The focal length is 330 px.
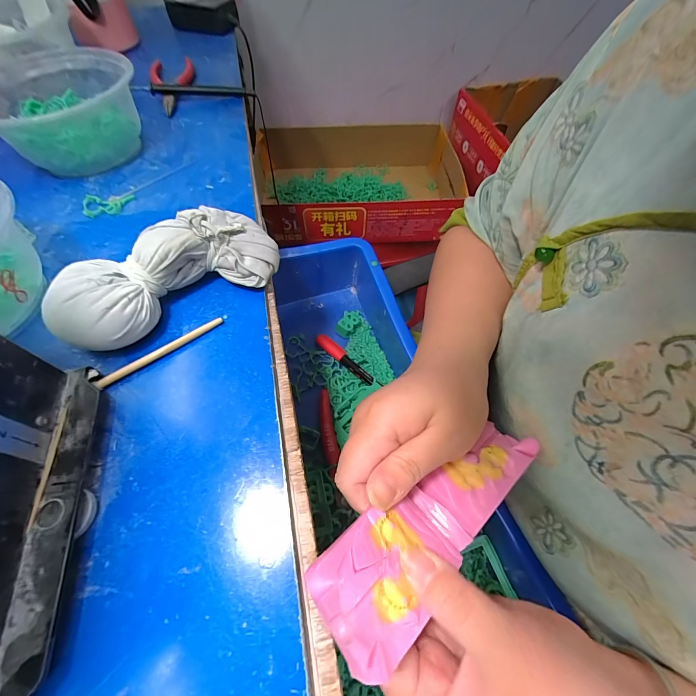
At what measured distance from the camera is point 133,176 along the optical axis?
0.998 ft

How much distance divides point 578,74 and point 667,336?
0.16 meters

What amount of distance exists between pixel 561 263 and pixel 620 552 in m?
0.16

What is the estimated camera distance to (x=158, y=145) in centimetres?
33.0

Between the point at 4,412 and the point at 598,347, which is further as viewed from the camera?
the point at 598,347

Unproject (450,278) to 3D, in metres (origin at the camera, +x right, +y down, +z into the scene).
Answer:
(0.092, -0.062, 0.290)

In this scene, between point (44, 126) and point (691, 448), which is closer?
point (691, 448)

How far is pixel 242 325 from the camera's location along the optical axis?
22.0cm

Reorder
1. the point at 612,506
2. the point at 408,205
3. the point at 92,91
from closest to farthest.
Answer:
the point at 612,506
the point at 92,91
the point at 408,205

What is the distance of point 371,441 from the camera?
0.17 meters

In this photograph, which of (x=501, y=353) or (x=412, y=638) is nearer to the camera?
(x=412, y=638)

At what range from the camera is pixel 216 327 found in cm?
21.8

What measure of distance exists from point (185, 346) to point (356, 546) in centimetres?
15.6

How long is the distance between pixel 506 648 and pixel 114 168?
0.43m

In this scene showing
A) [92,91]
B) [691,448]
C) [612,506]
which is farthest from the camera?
[92,91]

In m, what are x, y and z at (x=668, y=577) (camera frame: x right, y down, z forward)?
(0.153, 0.110, 0.156)

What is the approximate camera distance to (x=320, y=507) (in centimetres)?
27.8

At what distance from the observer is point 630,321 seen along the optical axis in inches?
6.48

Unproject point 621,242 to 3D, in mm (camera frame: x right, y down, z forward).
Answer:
(138, -53, 165)

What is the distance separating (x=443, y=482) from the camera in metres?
0.18

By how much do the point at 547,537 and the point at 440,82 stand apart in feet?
3.14

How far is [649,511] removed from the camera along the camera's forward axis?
16.5 centimetres

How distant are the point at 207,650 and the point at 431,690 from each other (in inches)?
3.70
